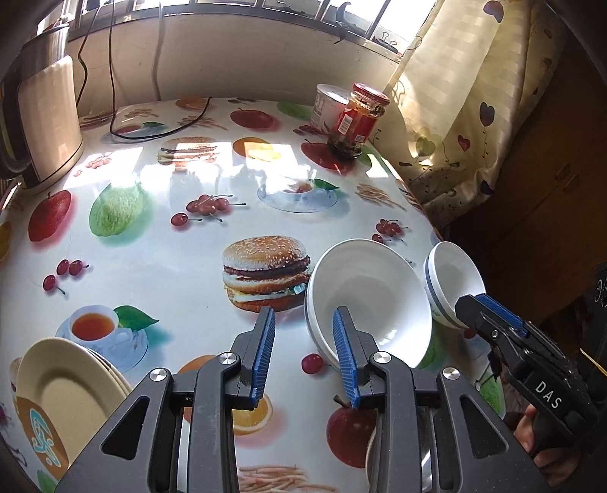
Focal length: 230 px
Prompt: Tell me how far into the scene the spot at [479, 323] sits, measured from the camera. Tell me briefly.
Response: Roughly 12 centimeters.

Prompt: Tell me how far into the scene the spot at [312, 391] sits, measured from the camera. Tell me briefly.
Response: Roughly 18 centimeters.

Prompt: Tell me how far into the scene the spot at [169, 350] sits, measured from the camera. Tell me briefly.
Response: Roughly 16 centimeters.

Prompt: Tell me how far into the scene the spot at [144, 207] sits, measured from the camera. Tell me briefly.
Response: Roughly 22 centimeters.

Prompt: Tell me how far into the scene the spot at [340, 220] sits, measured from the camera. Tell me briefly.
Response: Roughly 30 centimeters.

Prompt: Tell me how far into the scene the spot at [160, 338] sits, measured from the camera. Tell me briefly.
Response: Roughly 16 centimeters.

